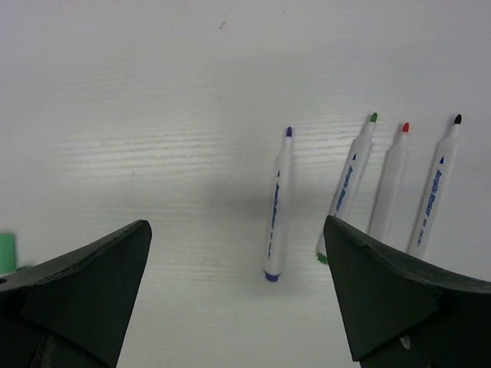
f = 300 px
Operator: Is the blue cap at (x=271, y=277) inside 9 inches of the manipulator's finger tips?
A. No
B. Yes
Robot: B
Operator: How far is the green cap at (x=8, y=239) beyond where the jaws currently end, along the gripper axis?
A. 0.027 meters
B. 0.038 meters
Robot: B
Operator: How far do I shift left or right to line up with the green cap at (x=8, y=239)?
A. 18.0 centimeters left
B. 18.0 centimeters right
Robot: A
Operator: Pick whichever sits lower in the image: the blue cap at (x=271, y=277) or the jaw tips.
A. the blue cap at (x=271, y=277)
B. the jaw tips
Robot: A
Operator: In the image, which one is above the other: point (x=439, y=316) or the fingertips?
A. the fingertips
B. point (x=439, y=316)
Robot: A
